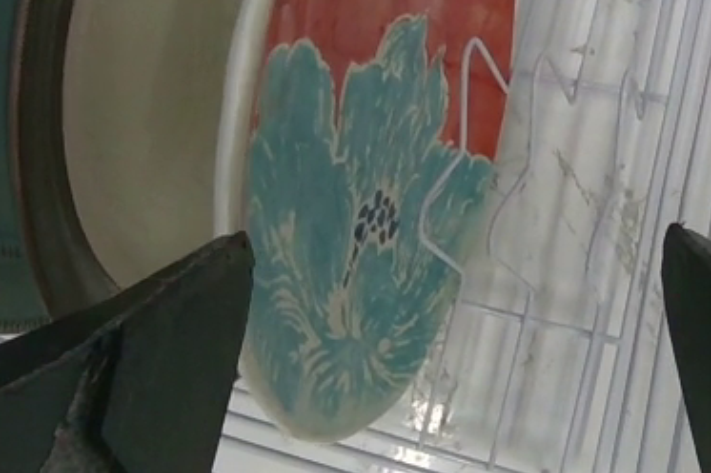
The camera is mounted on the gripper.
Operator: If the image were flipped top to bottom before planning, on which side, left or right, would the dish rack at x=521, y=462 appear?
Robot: right
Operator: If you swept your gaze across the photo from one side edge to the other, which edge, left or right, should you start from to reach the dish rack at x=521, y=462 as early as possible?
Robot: right
